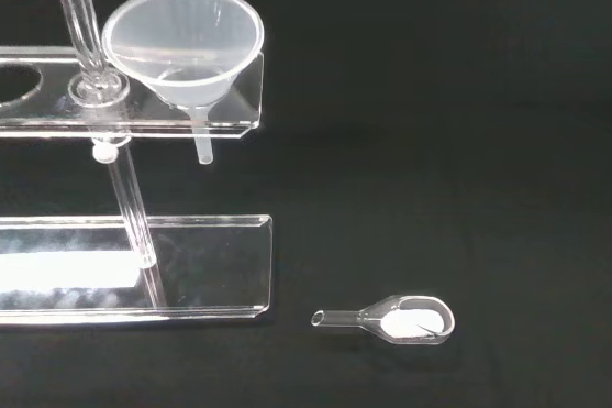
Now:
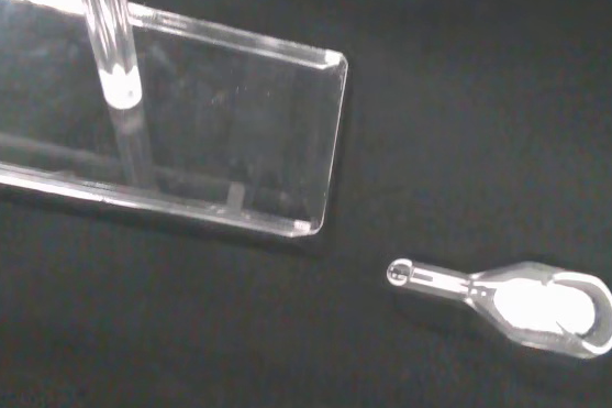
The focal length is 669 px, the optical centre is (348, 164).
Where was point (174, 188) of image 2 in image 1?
[180, 304]
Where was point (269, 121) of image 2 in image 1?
[231, 258]
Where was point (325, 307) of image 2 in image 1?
[278, 350]
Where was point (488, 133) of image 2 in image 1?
[364, 238]
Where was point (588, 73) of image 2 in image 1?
[421, 193]
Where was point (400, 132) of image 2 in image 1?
[310, 248]
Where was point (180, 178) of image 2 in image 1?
[183, 299]
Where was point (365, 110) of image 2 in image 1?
[287, 241]
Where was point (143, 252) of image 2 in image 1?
[167, 341]
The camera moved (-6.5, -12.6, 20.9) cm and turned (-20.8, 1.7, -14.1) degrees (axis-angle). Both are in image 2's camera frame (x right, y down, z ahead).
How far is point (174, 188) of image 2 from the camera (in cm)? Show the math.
Same point in image 1: (180, 304)
Lens distortion: small
Without the rotation = (180, 304) rotated by (20.8, -1.7, 14.1) degrees = (159, 12)
Disparity in y = 12 − 188 = -176 px
Pixels from centre = 12 − 164 = -152 px
Depth = (focal length × move down − pixels from centre × move ahead) ÷ disparity = (669 × (-12.6) − (-152) × 20.9) ÷ (-176) = (-8429.4 − (-3176.8)) ÷ (-176) = -5252.6 ÷ (-176) = 29.8 cm
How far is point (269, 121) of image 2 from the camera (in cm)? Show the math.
Same point in image 1: (231, 258)
Lens distortion: small
Without the rotation = (231, 258) rotated by (20.8, -1.7, 14.1) degrees = (218, -21)
Disparity in y = -21 − 121 = -142 px
Pixels from centre = -21 − 164 = -185 px
Depth = (focal length × move down − pixels from centre × move ahead) ÷ disparity = (669 × (-12.6) − (-185) × 20.9) ÷ (-142) = (-8429.4 − (-3866.5)) ÷ (-142) = -4562.9 ÷ (-142) = 32.1 cm
